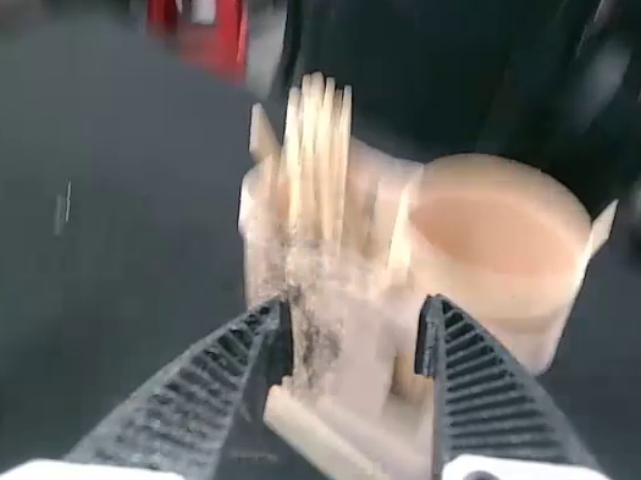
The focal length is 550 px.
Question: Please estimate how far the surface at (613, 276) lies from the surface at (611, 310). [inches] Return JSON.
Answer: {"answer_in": 1.2}

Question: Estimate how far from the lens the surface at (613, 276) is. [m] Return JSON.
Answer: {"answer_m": 0.395}

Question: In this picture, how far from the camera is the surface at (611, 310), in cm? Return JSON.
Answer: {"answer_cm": 37.8}

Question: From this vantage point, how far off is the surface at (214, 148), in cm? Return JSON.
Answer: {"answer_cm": 44.7}

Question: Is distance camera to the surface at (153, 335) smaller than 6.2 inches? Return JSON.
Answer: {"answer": false}

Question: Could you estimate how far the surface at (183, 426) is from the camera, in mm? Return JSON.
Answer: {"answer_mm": 89}

